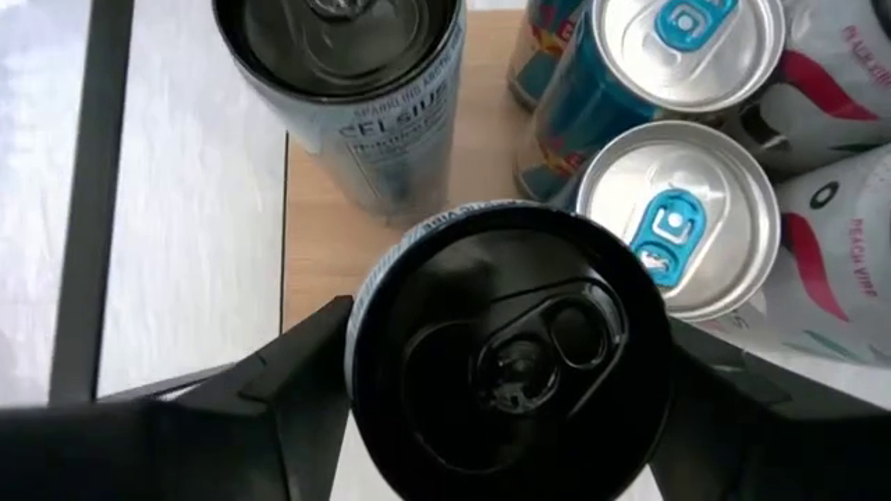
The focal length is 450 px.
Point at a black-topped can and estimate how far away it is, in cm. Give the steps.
Pixel: (508, 338)
Opposite edges: (347, 351), (671, 349)
Apparent size = sqrt((671 - 347)^2 + (351 - 349)^2) = 324 px
Actual size: about 5.6 cm
Distance = focal length * actual size / apparent size = 450 * 5.6 / 324 = 7.8 cm
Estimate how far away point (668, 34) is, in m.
0.12
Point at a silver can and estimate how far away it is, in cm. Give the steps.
Pixel: (675, 192)
Opposite edges: (621, 136), (757, 287)
Apparent size = sqrt((757 - 621)^2 + (287 - 136)^2) = 203 px
Actual size: about 5.1 cm
Distance = focal length * actual size / apparent size = 450 * 5.1 / 203 = 11.3 cm
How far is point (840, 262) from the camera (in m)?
0.11
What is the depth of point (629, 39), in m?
0.12
